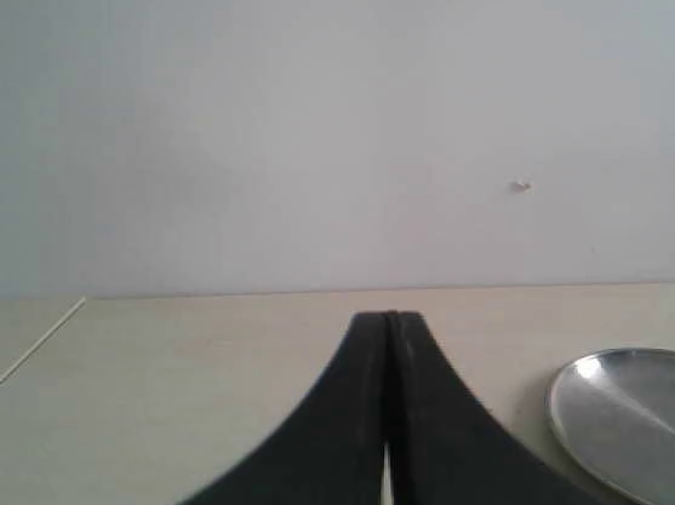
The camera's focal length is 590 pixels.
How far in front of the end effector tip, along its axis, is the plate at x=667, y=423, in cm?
26.7 centimeters or so.
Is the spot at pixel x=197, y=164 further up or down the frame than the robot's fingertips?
In the frame, the spot at pixel x=197, y=164 appears further up.
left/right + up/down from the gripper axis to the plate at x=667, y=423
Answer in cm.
It's 21.2 centimeters right and 25.1 centimeters down in the gripper's frame.
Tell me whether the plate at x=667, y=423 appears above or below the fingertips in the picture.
In the picture, the plate at x=667, y=423 is below the fingertips.
